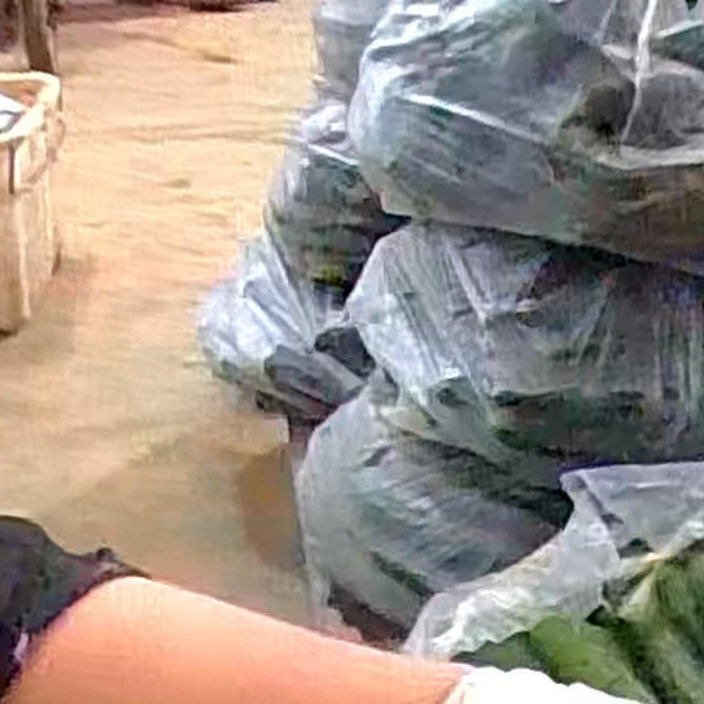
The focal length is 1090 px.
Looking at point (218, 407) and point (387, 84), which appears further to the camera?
point (218, 407)

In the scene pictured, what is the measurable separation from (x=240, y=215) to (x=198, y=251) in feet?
0.361

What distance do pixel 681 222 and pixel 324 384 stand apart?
1.821 ft

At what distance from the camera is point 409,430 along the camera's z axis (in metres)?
0.987

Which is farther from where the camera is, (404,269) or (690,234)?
(404,269)

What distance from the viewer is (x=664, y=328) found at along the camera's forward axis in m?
0.856

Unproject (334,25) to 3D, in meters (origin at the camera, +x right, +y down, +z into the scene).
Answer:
(-0.019, -0.376, 1.260)

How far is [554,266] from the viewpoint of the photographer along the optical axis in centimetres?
87.8

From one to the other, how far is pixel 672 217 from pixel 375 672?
2.065ft

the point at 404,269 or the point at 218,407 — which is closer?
the point at 404,269

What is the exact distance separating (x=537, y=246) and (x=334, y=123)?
39.4 centimetres

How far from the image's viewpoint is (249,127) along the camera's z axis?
291.5 cm

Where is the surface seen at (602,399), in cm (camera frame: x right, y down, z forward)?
(19.9, 3.8, 85.4)

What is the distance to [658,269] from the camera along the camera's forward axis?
86.0 centimetres

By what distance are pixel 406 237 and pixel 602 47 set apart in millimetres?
271

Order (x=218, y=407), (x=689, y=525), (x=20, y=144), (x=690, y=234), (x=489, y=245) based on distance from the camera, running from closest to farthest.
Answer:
(x=689, y=525) → (x=690, y=234) → (x=489, y=245) → (x=218, y=407) → (x=20, y=144)

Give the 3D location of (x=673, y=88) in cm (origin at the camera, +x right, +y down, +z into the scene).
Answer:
(24.6, -20.1, 82.1)

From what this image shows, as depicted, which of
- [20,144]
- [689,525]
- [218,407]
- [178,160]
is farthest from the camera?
[178,160]

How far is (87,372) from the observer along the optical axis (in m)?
1.850

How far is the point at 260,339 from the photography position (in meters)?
1.334

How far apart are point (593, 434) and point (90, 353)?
120.8cm

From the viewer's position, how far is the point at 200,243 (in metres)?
2.152

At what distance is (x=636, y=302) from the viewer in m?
0.852
